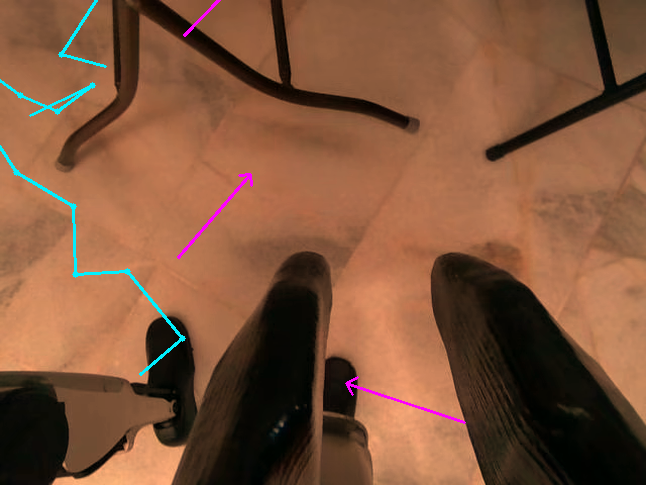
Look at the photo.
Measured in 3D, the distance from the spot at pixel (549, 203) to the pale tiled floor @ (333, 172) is 36.2 cm.
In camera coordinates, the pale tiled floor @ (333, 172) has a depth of 69.6 cm.
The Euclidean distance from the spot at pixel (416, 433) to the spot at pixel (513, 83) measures 61.1 cm.
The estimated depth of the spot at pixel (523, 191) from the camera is 67.5 cm.
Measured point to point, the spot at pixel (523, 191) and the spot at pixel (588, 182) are 11.0 cm apart.
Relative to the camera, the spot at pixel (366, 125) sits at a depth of 70.9 cm.
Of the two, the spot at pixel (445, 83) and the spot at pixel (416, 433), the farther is the spot at pixel (445, 83).
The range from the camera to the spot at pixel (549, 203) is 67.0 cm.
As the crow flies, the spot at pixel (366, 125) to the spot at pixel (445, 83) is 16.2 cm.
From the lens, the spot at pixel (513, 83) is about 71.4 cm away.
